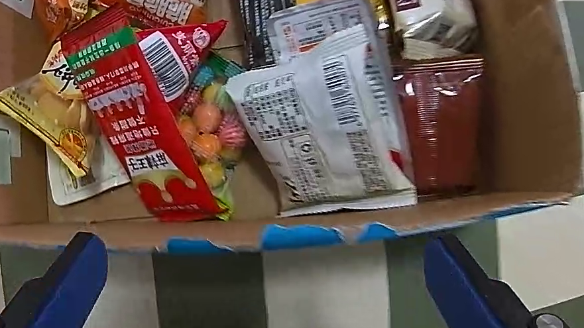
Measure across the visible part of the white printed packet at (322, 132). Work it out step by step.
Physical size ≈ 6.5 cm
Opposite edges: (260, 152), (381, 115)
Size in pixels = √((381 - 260)² + (152 - 115)²) = 127 px
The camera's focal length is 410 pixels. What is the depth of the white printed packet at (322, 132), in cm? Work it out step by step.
Distance = focal length × physical size / size in pixels = 410 × 6.5 / 127 = 21.0 cm
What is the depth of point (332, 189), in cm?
20.7
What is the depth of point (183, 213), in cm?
23.3
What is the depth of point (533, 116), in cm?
16.4
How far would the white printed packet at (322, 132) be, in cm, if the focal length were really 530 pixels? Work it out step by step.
Distance = focal length × physical size / size in pixels = 530 × 6.5 / 127 = 27.1 cm
